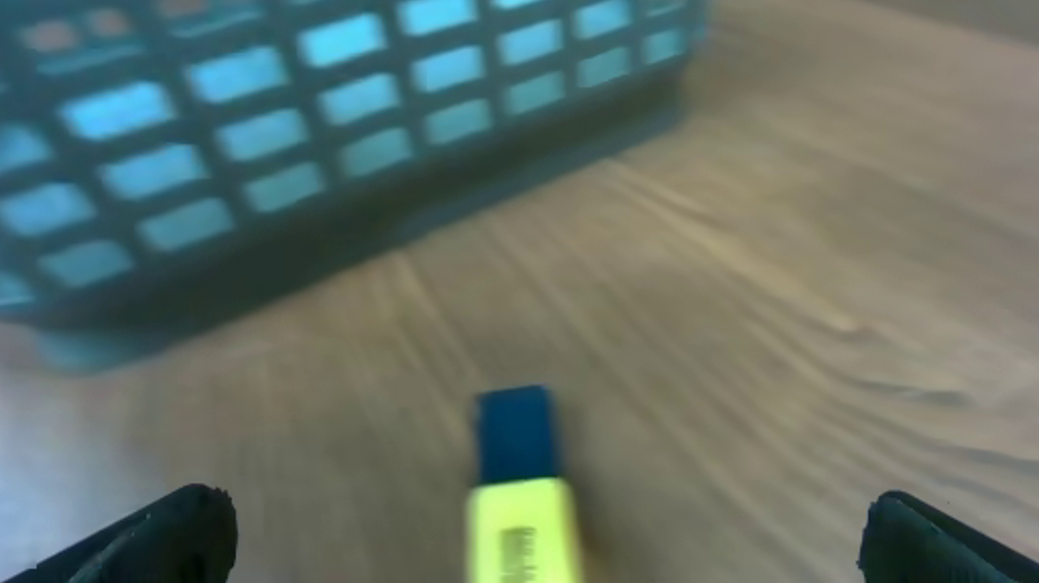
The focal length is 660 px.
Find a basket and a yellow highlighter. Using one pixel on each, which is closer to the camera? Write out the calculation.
Basket: pixel (198, 80), depth ~ 20.5 cm
Yellow highlighter: pixel (523, 539), depth ~ 16.4 cm
Comparison: 16.4 < 20.5
Answer: yellow highlighter
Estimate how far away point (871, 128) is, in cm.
32.7
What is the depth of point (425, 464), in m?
0.20
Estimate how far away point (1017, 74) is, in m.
0.35
